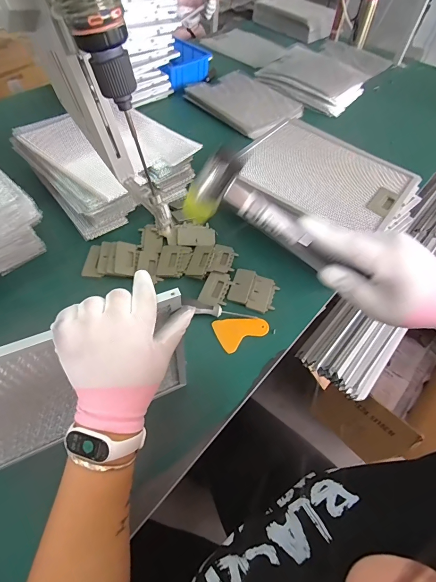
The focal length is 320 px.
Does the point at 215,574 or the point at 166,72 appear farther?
the point at 166,72

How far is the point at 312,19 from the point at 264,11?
0.36 metres

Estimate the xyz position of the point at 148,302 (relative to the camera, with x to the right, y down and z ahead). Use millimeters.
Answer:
(-65, 10, 303)

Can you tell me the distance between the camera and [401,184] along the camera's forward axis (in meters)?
0.67

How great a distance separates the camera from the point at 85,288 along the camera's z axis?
2.141ft

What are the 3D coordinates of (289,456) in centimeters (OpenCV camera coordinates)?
(14.9, 34.8, 67.6)

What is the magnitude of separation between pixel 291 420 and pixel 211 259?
2.727 ft

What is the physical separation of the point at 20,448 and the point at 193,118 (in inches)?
39.26

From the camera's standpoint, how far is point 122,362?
282mm

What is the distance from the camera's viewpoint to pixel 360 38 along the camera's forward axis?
4.673ft

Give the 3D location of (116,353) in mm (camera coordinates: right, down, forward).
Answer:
(-88, 54, 279)

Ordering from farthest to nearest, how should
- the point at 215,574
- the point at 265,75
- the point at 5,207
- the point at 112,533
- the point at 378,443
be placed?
the point at 265,75 > the point at 378,443 > the point at 5,207 > the point at 112,533 > the point at 215,574

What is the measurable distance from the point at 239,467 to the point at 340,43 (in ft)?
5.78

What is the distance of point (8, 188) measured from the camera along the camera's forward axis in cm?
48.3

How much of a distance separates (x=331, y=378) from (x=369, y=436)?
28.6 centimetres

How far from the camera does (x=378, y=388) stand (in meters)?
1.03

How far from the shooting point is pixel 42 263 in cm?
67.4

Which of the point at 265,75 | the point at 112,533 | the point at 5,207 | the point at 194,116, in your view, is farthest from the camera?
the point at 265,75

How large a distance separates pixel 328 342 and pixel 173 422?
0.40 m

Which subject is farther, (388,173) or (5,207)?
(388,173)

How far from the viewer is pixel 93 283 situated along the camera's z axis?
2.162ft

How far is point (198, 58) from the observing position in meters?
1.12

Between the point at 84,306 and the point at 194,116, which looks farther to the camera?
the point at 194,116
